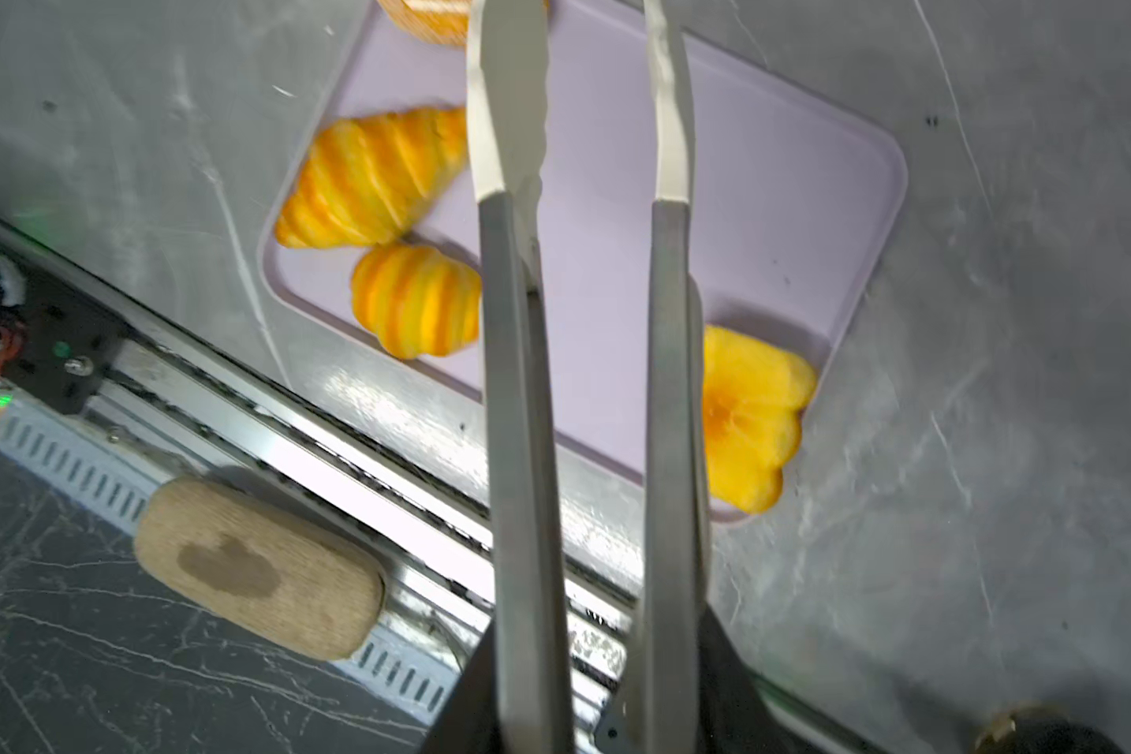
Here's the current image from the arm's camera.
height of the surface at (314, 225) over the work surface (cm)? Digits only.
3.6

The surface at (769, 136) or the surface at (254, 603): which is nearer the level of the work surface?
surface at (769, 136)

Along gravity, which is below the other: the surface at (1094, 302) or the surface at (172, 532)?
surface at (1094, 302)

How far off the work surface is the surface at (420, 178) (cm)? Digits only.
3.1

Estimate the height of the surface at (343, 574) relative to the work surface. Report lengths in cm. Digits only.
3.4

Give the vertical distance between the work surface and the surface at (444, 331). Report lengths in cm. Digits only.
3.5

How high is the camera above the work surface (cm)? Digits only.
36.5

